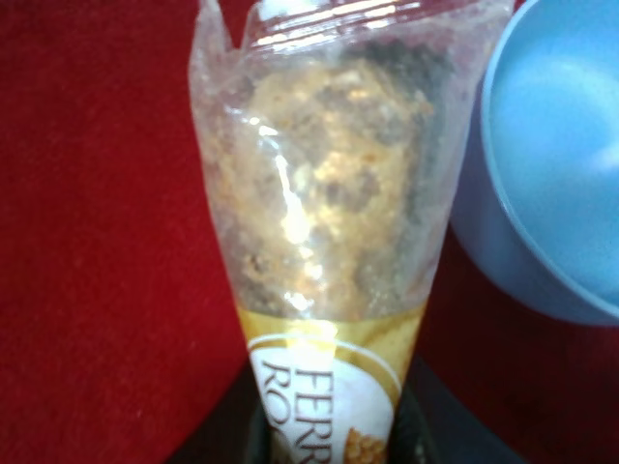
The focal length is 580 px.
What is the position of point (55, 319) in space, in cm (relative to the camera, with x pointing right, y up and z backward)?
(-8.4, -2.7, -19.1)

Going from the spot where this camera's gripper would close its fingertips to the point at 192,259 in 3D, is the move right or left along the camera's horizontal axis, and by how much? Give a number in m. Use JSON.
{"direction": "left", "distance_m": 0.045}

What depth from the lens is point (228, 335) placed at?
0.198 meters

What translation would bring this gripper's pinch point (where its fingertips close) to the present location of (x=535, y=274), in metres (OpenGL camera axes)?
(0.059, 0.019, -0.044)

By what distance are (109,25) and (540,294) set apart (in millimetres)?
173

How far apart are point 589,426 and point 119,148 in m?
0.193

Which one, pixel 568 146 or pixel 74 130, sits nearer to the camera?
pixel 74 130

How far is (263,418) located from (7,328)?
13.2 cm

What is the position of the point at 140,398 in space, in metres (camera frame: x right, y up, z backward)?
(-0.056, -0.052, -0.190)

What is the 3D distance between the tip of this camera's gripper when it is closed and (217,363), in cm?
8.1

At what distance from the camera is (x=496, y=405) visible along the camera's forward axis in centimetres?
20.7

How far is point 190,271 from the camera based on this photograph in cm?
20.0

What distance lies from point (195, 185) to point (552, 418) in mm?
151

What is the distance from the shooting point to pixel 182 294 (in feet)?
0.652

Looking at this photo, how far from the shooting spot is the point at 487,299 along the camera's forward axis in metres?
0.216

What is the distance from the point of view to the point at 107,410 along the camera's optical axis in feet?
0.615

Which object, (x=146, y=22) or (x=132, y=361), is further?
(x=146, y=22)

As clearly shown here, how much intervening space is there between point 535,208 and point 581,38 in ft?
0.213

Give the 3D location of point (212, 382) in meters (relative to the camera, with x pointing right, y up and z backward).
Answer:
(-0.034, -0.048, -0.194)

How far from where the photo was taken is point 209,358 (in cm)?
19.5

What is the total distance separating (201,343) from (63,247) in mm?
56

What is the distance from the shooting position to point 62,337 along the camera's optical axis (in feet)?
0.623

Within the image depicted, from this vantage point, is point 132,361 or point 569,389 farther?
point 569,389

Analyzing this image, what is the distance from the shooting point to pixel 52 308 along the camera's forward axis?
19.1cm

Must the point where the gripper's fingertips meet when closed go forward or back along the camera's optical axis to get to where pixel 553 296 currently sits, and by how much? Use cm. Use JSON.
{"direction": "forward", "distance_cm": 4.7}
